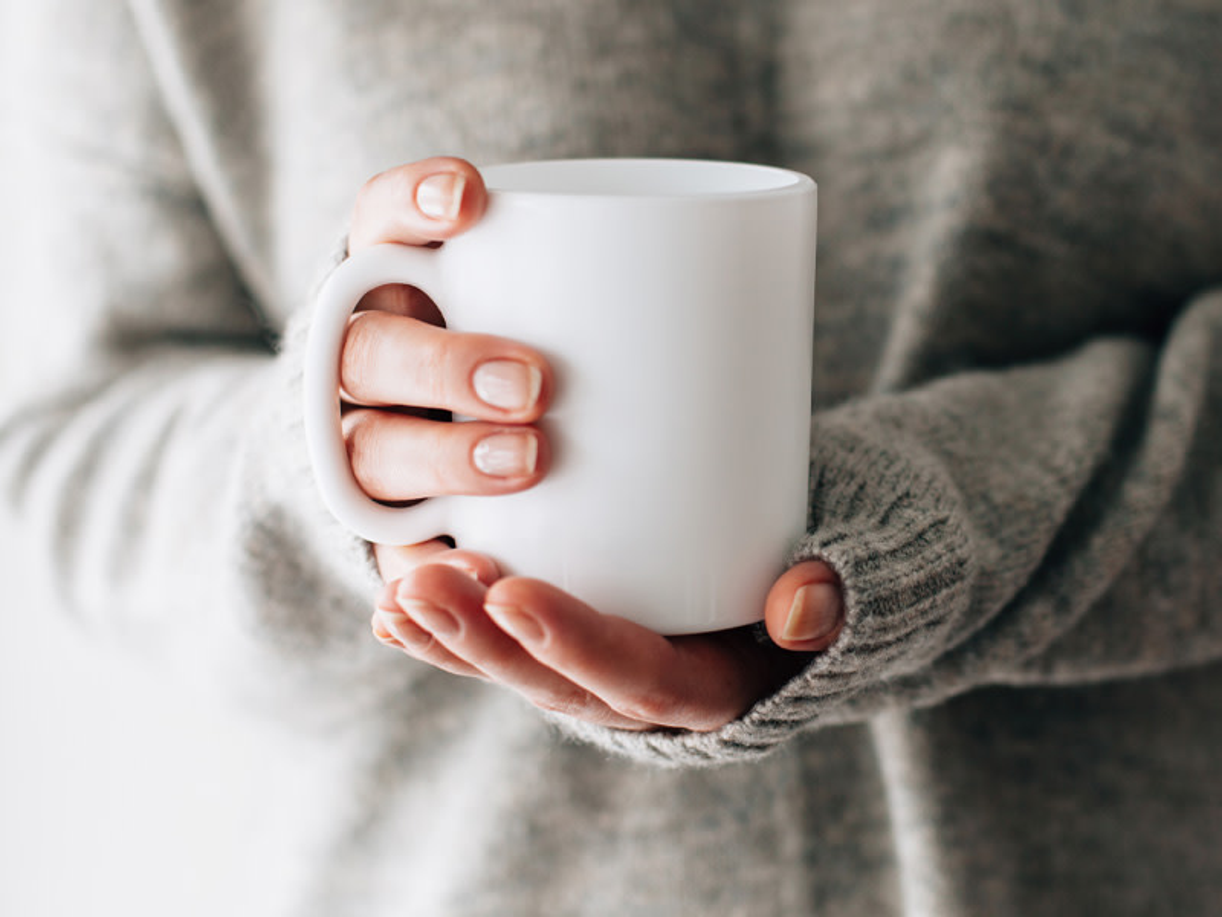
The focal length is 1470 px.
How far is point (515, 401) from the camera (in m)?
0.30
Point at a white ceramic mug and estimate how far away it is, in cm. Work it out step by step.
Location: (627, 379)
Opposite edges: (558, 164), (695, 631)
Apparent size = √((695 - 558)² + (631 - 164)²) = 487 px
Actual size ≈ 10.3 cm
Depth = focal length · actual size / apparent size = 1470 · 10.3 / 487 = 31.1 cm
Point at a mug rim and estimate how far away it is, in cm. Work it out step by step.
Location: (642, 179)
Opposite edges: (483, 176), (813, 179)
Apparent size = √((813 - 483)² + (179 - 176)²) = 330 px
Actual size ≈ 8.0 cm
Depth = focal length · actual size / apparent size = 1470 · 8.0 / 330 = 35.6 cm
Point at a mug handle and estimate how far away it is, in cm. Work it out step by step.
Location: (327, 396)
Opposite edges: (358, 252), (367, 540)
Apparent size = √((367 - 358)² + (540 - 252)²) = 288 px
Actual size ≈ 6.2 cm
Depth = focal length · actual size / apparent size = 1470 · 6.2 / 288 = 31.6 cm
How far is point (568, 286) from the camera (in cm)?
29.7
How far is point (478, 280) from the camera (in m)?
0.31
